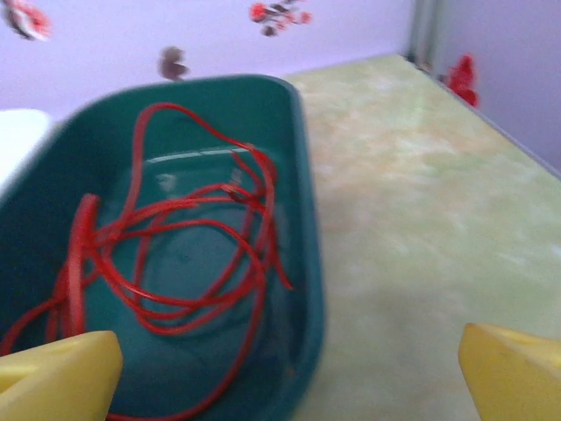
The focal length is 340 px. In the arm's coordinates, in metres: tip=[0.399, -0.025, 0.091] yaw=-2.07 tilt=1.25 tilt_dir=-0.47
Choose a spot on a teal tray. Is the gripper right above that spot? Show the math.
Teal tray: at (308, 229)
Where the gripper would land: (293, 364)
Offset right in the picture ≈ 0.008 m
Offset up in the picture ≈ 0.053 m
Picture right, in the arm's axes = (cos(yaw), sin(yaw)) = (cos(-2.07), sin(-2.07)) = (-0.479, -0.878)
Picture up, in the arm's axes = (-sin(yaw), cos(yaw)) = (0.878, -0.479)
Move = offset right × picture right + offset up × picture up = 0.008 × (-0.479, -0.878) + 0.053 × (0.878, -0.479) = (0.043, -0.032) m
New position = tip + move = (0.399, -0.025) + (0.043, -0.032) = (0.442, -0.057) m
Length of the move = √(0.043² + (-0.032)²) = 0.054 m
Lined up (within 0.02 m)? 0.054 ≥ 0.02, so no
